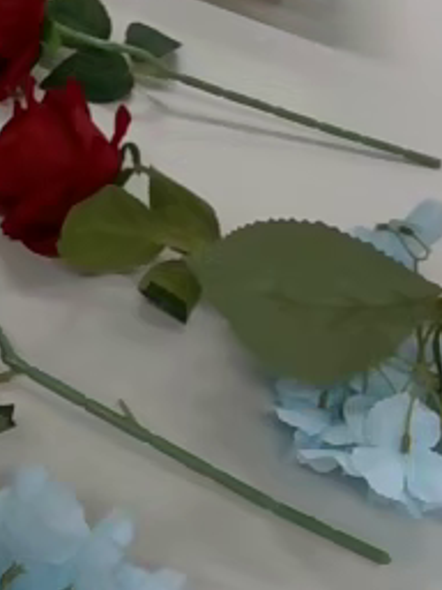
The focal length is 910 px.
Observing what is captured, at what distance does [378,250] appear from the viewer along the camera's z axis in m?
0.455

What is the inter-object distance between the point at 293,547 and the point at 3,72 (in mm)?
308

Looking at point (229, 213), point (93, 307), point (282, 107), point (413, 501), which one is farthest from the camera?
point (282, 107)

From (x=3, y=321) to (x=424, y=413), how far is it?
201 mm

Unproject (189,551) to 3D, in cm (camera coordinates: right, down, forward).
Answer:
(-1.3, 11.4, 39.1)

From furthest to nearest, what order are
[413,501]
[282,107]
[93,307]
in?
1. [282,107]
2. [93,307]
3. [413,501]

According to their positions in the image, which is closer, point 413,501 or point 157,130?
point 413,501

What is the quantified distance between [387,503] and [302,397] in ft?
0.237

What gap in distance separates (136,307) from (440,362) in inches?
6.00

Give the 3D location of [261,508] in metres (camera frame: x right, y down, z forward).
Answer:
(0.019, 0.100, 0.420)

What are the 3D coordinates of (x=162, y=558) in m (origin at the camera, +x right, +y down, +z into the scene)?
(-0.025, 0.115, 0.383)

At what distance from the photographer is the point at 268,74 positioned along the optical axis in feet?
2.124

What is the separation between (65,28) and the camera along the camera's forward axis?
21.98 inches

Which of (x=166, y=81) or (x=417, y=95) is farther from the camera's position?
(x=417, y=95)

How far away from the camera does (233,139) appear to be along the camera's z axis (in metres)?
0.591

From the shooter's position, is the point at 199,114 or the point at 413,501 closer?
the point at 413,501

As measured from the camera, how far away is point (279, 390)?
0.439 meters

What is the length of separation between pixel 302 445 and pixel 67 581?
0.504 ft

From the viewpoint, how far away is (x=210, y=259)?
1.405ft

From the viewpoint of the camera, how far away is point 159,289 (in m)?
0.471

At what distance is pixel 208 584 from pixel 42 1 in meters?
0.321

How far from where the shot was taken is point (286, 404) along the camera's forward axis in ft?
1.410

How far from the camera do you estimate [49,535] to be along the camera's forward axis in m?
0.294
